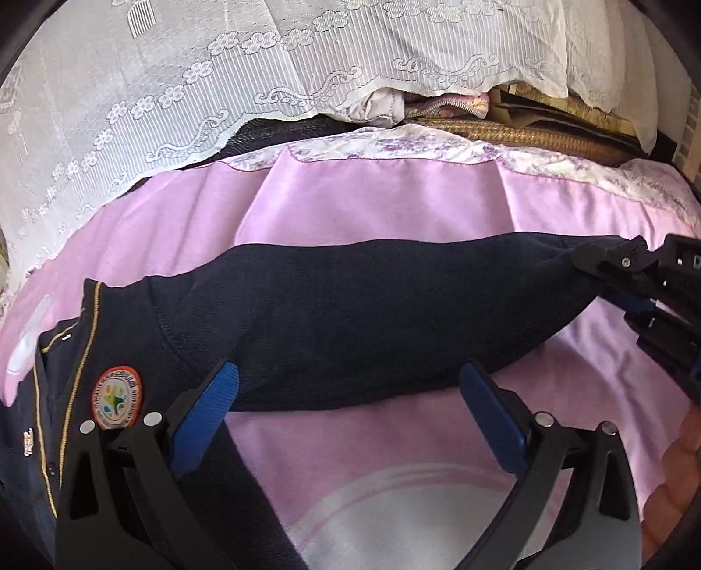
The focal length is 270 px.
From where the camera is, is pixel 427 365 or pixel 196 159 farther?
pixel 196 159

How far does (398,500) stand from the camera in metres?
0.094

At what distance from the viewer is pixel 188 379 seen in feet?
0.427

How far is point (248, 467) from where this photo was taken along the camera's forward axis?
0.110 m

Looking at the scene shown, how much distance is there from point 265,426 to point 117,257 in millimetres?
263

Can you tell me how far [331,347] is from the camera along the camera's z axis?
0.137 metres

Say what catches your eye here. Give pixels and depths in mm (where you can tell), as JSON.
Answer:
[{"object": "small navy jacket", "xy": [307, 316]}, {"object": "woven brown mat", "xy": [526, 136], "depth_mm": 339}, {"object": "white lace cloth", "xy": [154, 110]}, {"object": "round badge", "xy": [116, 397]}, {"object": "pink sheet", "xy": [373, 211], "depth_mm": 227}]

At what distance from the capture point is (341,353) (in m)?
0.135

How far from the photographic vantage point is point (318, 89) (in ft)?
1.118

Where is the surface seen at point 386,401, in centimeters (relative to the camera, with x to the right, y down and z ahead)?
(2.0, 5.9, 13.1)

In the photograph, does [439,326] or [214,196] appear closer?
[439,326]

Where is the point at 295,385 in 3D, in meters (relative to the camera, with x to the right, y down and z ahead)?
(-0.027, 0.051, 0.133)

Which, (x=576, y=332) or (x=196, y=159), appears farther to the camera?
(x=196, y=159)

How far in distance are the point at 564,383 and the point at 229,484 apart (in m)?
0.189

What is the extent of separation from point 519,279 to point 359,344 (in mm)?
96

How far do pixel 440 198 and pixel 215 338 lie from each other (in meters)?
0.209

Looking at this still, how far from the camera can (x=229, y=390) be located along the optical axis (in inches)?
3.82

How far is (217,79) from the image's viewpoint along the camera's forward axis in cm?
29.7
